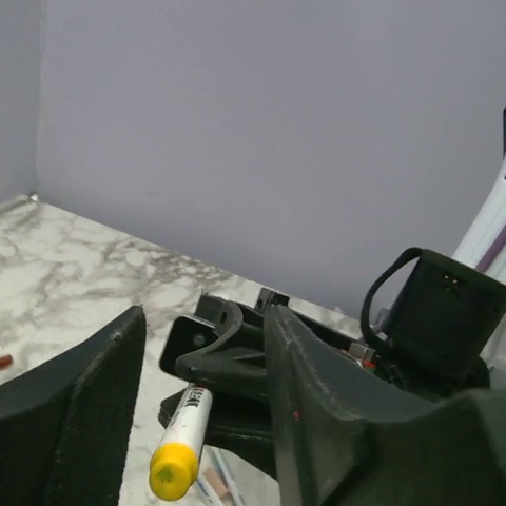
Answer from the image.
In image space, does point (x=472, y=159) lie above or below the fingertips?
above
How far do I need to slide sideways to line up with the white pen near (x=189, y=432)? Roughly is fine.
4 mm left
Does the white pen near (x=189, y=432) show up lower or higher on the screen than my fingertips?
lower
